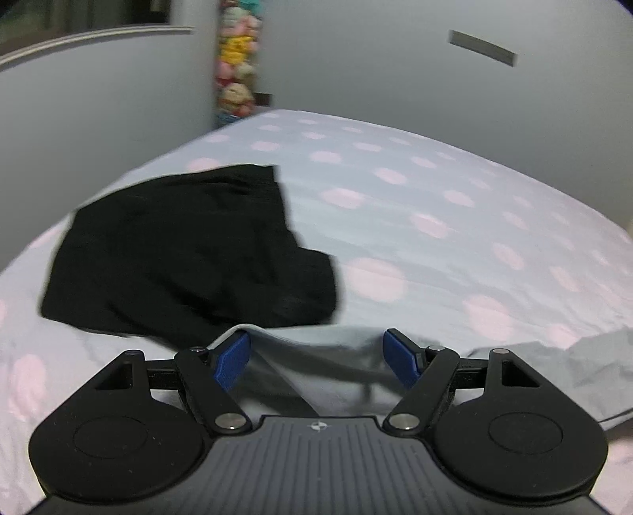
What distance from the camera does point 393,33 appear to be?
124.6 cm

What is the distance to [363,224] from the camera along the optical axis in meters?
0.440

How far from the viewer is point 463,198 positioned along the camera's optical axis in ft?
1.921

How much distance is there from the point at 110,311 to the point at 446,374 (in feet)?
1.000

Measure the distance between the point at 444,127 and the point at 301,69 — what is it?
896 mm

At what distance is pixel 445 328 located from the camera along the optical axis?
0.991 ft

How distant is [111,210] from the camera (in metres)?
0.380

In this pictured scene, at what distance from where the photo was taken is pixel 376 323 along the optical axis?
297 mm

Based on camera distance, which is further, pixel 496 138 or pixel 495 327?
pixel 496 138

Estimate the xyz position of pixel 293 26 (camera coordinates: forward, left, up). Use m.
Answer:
(1.339, 0.155, 1.361)

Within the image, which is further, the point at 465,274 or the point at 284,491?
the point at 465,274

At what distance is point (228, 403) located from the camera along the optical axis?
68 millimetres

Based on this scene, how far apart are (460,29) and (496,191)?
1.211m

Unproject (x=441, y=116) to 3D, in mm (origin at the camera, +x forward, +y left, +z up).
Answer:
(1451, -684, 817)

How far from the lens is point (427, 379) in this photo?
0.260 ft

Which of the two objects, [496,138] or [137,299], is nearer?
[137,299]

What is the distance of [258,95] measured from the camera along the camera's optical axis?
1654 millimetres

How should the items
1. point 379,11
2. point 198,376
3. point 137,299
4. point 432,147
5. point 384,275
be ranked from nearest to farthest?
point 198,376 → point 137,299 → point 384,275 → point 432,147 → point 379,11

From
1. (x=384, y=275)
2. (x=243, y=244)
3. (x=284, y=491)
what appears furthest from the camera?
(x=384, y=275)

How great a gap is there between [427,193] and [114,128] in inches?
51.47

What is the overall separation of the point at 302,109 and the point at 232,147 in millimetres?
1204

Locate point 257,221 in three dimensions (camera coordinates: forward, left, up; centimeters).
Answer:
(34.1, 7.2, 4.7)

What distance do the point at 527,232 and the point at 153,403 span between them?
26.66 inches
